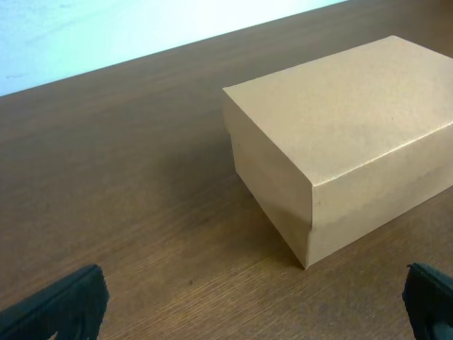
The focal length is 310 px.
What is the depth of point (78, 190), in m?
0.328
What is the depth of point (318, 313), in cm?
22.3
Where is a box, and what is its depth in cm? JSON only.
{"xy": [362, 127], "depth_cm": 21.1}
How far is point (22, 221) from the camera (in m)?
0.301
